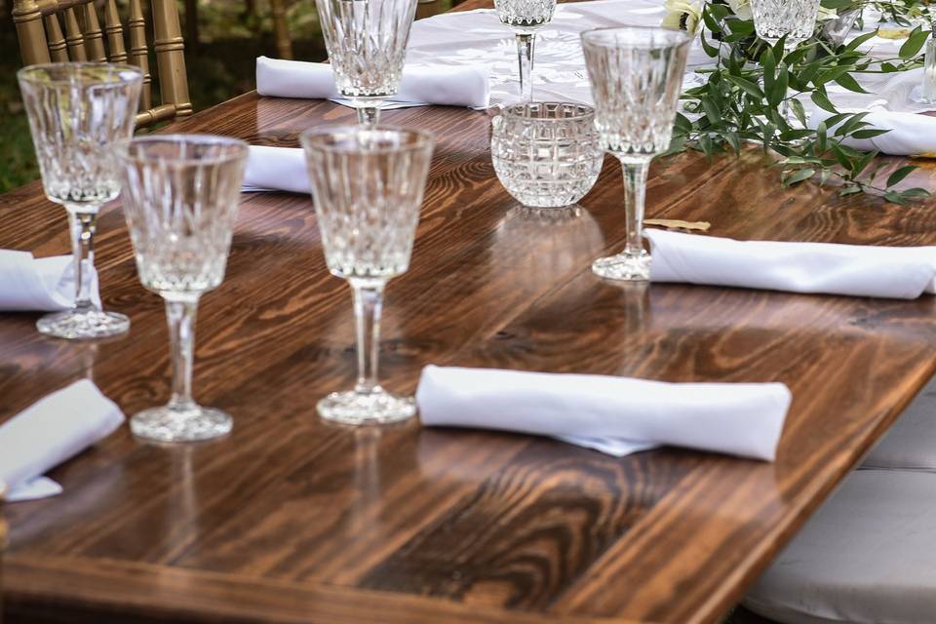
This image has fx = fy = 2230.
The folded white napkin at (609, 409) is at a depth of 4.6 feet.
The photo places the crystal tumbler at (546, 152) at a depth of 6.2 feet.
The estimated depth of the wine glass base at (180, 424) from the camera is 4.6 feet.
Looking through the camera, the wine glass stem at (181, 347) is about 4.6 feet away.
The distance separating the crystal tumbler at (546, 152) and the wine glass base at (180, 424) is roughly 1.9 feet.
